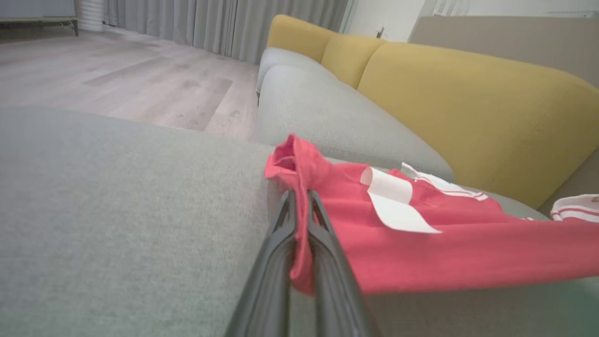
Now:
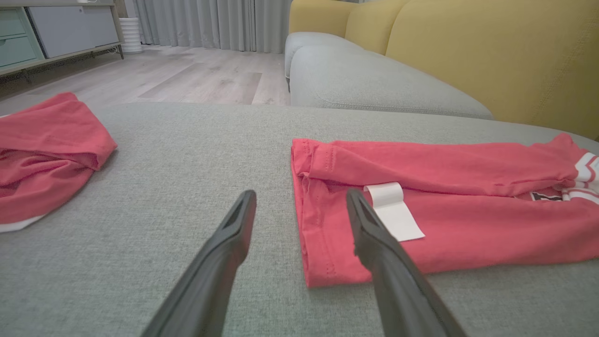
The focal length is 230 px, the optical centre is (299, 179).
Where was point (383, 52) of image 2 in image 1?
[356, 86]
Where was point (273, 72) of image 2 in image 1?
[244, 82]
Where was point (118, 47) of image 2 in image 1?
[73, 22]
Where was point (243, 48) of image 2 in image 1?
[217, 51]
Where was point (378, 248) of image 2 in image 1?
on the gripper
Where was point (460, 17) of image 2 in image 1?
[431, 70]
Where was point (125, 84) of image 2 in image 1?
[70, 66]
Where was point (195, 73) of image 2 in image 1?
[158, 68]
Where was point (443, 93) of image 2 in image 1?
[410, 144]
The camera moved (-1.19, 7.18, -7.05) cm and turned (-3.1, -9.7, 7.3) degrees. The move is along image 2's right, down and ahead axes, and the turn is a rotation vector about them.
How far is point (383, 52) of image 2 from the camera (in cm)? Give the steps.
In image 1: (356, 86)
Lens distortion: small
With the camera's turn undone = (356, 86) rotated by (3.1, 9.7, -7.3) degrees = (387, 56)
Disparity in x = 387 − 383 = 4 px, too small to triangulate
Depth by eye ≈ 153.5 cm
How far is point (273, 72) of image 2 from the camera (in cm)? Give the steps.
In image 1: (244, 82)
Lens distortion: small
With the camera's turn undone = (244, 82) rotated by (3.1, 9.7, -7.3) degrees = (271, 76)
Disparity in y = 76 − 72 = 4 px, too small to triangulate
Depth by eye ≈ 228.0 cm
